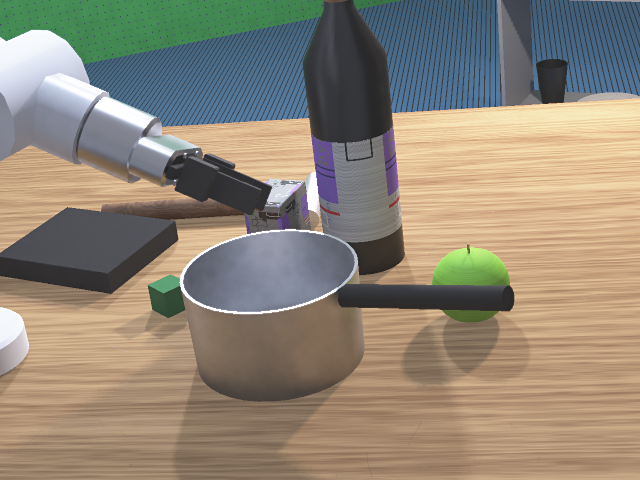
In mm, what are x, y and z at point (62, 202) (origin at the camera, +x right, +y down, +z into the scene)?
(-336, -49, 1639)

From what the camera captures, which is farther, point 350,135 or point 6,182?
point 6,182

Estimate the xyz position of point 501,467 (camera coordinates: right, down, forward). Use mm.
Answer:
(149, 187, 1032)

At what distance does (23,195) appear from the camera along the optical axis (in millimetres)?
1675

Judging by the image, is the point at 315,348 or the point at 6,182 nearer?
the point at 315,348

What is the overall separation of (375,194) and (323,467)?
363 mm

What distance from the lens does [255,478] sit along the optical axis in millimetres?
1056

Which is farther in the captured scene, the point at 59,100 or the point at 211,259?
the point at 211,259

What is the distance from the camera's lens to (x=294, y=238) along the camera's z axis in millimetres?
1264

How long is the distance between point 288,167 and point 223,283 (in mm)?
423

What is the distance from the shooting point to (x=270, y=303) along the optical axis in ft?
4.255

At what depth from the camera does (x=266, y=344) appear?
113.0cm

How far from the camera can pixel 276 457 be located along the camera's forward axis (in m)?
1.079

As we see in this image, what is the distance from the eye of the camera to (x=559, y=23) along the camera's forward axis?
458.2 cm

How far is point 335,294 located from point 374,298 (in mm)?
40

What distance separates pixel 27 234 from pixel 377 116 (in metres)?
0.470

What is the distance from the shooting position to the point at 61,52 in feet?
3.325
